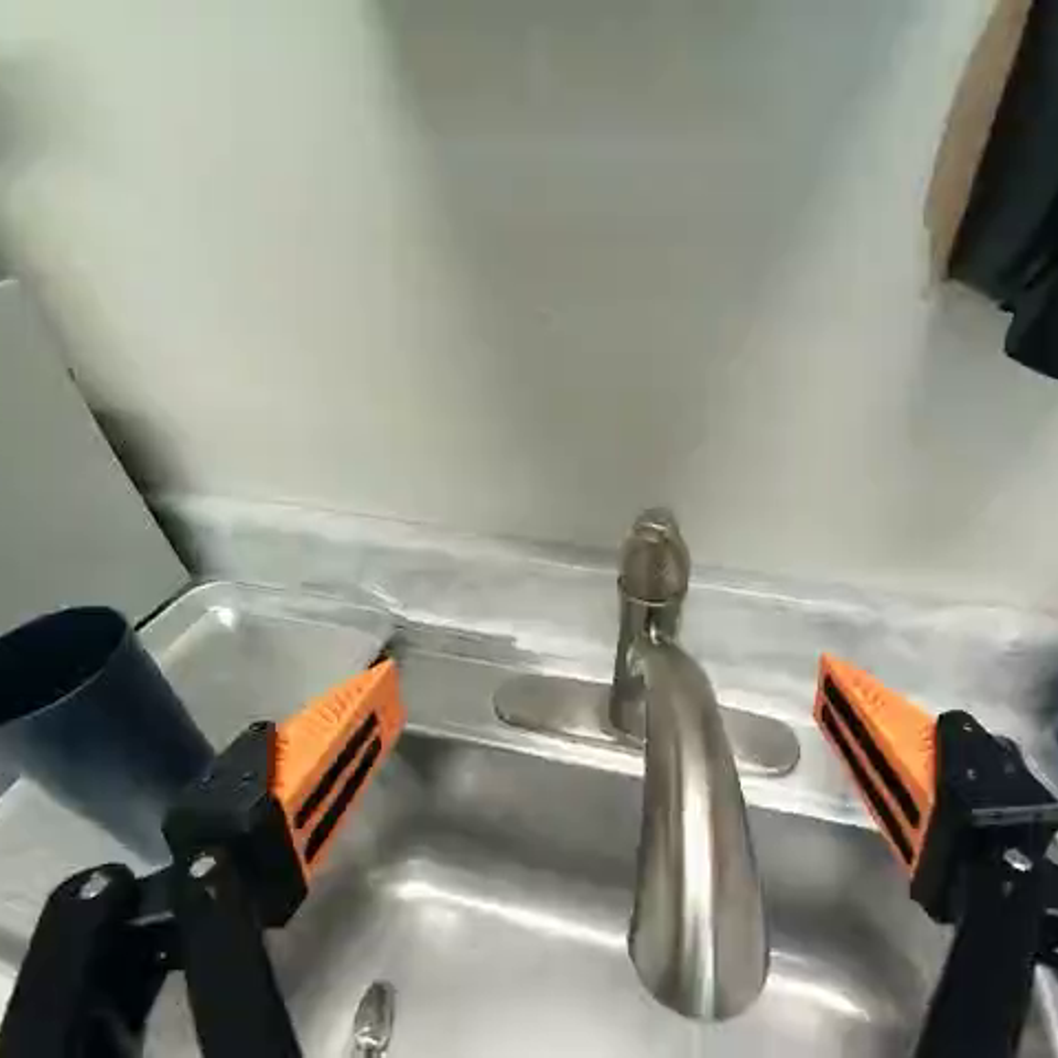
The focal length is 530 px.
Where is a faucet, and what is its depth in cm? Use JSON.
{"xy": [699, 937], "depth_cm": 17.4}
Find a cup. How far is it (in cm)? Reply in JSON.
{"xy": [62, 666], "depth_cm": 32.3}
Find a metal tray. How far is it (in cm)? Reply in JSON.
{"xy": [243, 651], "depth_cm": 51.9}
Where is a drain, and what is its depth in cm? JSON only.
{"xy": [380, 1001], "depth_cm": 45.8}
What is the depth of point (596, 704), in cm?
45.9
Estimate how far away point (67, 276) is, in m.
0.434
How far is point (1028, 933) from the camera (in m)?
0.090
